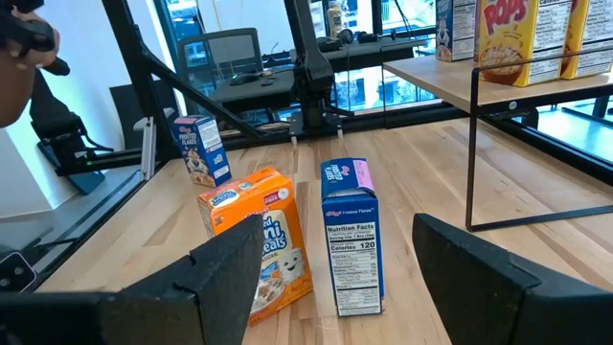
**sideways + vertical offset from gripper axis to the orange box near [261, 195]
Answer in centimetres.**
Left 5.4 cm / down 5.1 cm

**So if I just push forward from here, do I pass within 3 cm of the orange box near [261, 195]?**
No

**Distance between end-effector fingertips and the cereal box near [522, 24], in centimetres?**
Around 32.6 cm

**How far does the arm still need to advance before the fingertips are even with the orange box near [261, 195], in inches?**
Around 5.4 in

